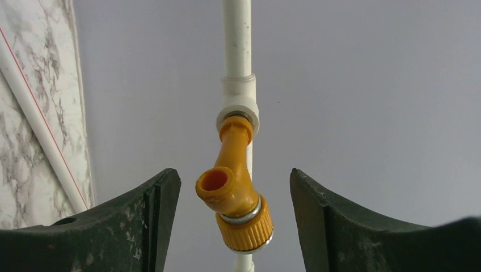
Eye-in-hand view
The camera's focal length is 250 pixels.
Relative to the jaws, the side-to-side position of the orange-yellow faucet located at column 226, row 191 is 0.3 cm to the left.
